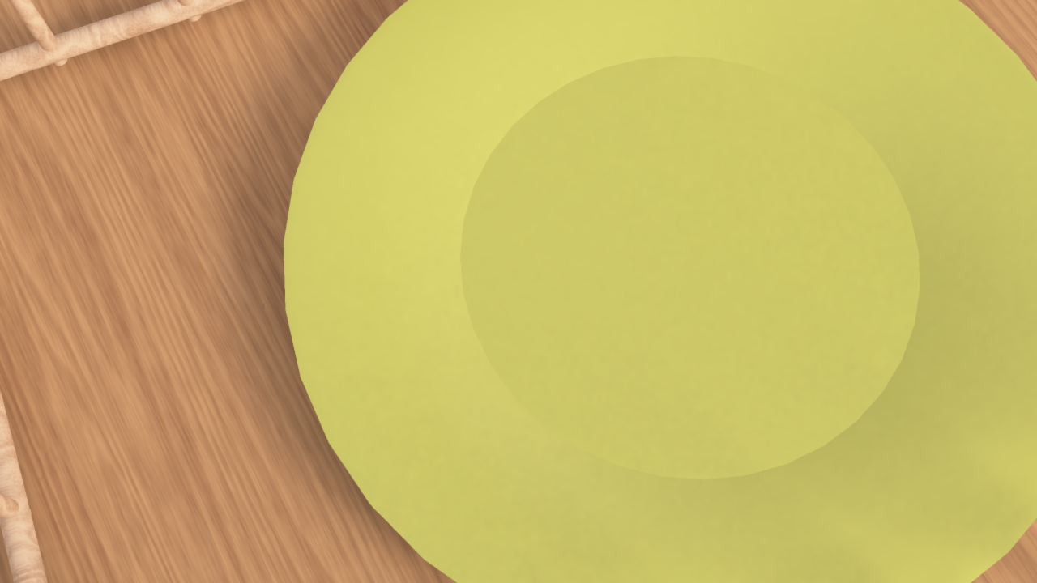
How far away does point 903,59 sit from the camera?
14.71 inches

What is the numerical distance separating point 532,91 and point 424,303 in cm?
7.9

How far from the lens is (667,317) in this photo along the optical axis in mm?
351

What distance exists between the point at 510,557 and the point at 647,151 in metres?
0.133

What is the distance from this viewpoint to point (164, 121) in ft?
1.251

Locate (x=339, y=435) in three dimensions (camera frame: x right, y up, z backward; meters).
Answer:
(-0.049, -0.040, -0.328)

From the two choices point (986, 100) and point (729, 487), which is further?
point (986, 100)

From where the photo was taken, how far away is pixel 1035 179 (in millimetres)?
356

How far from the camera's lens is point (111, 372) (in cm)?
35.1

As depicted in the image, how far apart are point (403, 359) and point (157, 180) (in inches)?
4.05

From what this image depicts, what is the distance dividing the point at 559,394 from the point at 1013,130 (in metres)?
0.160

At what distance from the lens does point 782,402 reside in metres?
0.342

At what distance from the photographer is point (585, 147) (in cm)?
37.2

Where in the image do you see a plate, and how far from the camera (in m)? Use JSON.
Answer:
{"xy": [677, 288], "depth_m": 0.355}

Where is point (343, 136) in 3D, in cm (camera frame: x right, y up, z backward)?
(-5.3, 4.7, -36.2)

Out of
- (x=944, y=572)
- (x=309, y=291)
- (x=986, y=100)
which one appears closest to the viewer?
(x=944, y=572)

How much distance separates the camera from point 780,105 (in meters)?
0.376
